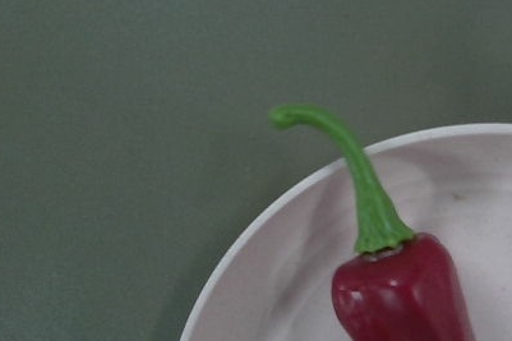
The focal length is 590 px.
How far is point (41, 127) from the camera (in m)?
0.237
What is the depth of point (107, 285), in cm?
22.7
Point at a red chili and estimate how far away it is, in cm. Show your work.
Position in the image: (399, 303)
Endpoints: (332, 289), (447, 252)
Size in pixels = sqrt((447 - 332)^2 + (289 - 252)^2) = 121 px
Actual size ≈ 3.4 cm
Distance from the camera = focal length * actual size / size in pixels = 590 * 3.4 / 121 = 16.6 cm
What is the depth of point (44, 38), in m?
0.239
